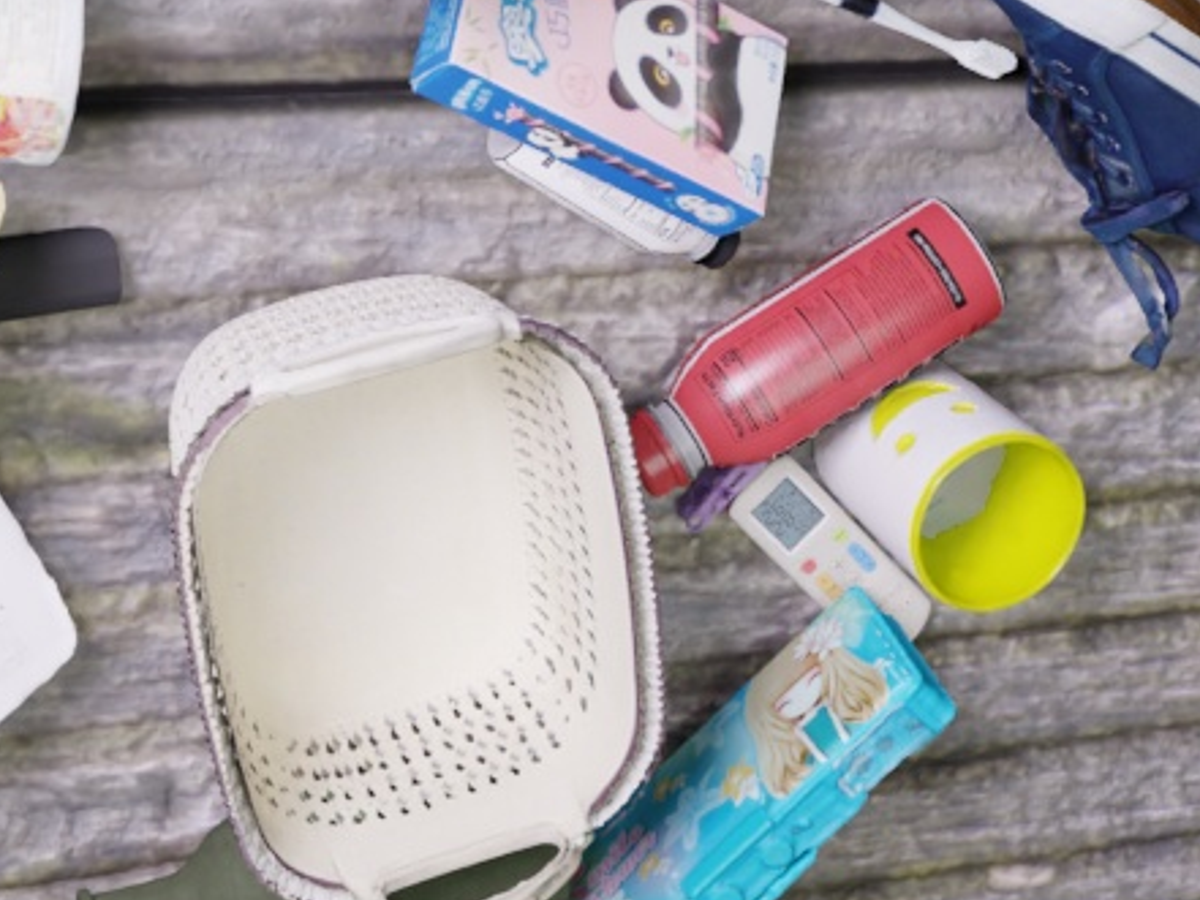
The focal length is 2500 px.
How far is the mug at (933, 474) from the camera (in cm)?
109.7
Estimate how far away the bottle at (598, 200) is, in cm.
103.7
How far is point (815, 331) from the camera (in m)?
1.05
